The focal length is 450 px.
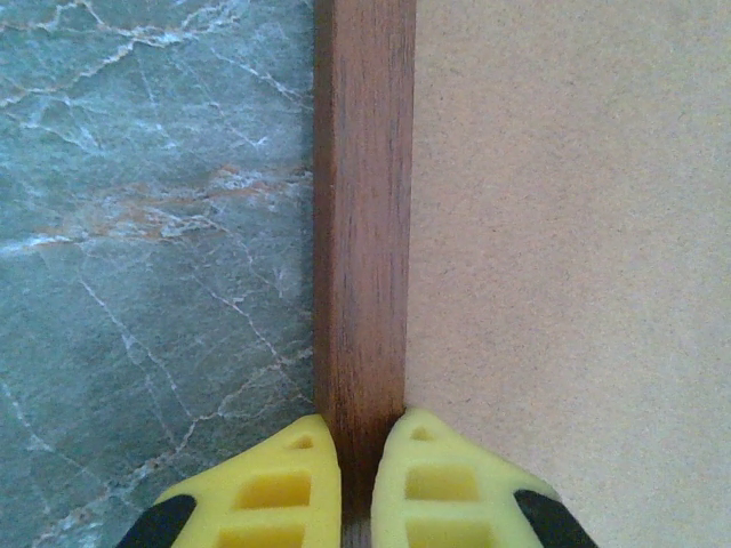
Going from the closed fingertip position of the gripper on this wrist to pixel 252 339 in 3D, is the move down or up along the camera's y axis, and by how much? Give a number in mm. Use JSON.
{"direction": "up", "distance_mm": 21}

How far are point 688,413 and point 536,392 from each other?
5.7 centimetres

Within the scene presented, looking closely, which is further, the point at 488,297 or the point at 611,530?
the point at 611,530

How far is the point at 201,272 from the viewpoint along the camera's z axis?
0.286ft

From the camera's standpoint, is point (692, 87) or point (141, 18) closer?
point (141, 18)

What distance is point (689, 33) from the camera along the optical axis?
113 mm

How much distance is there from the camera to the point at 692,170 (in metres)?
0.120

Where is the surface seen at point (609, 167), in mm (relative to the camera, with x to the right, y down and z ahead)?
(63, -27, 112)

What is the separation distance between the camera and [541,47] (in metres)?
0.101

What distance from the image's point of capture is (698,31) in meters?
0.114

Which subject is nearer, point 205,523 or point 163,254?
point 205,523

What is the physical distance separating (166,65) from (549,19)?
0.083 metres

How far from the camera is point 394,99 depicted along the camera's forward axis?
0.265ft

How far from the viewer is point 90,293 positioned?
8.2cm

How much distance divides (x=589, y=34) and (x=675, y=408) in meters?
0.107

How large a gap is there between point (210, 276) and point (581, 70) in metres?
0.097

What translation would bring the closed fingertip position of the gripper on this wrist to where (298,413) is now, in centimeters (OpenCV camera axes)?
(-1.4, -0.5, 0.4)

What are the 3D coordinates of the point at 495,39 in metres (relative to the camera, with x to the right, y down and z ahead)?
(0.030, -0.052, 0.098)

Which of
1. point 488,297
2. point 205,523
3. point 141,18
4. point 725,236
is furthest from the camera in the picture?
point 725,236

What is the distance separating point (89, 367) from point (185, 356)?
0.017m

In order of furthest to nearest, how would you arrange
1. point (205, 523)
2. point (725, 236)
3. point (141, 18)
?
point (725, 236) > point (141, 18) > point (205, 523)

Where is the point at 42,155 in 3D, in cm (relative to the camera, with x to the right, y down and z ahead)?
(-5.5, -2.1, 7.7)

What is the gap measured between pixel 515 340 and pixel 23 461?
0.349 ft

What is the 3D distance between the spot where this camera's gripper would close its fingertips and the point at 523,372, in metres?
0.046

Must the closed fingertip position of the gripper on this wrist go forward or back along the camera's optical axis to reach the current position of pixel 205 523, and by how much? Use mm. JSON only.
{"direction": "back", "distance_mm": 36}

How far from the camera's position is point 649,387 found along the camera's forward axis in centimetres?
12.7

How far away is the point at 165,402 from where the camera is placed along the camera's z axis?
89 millimetres
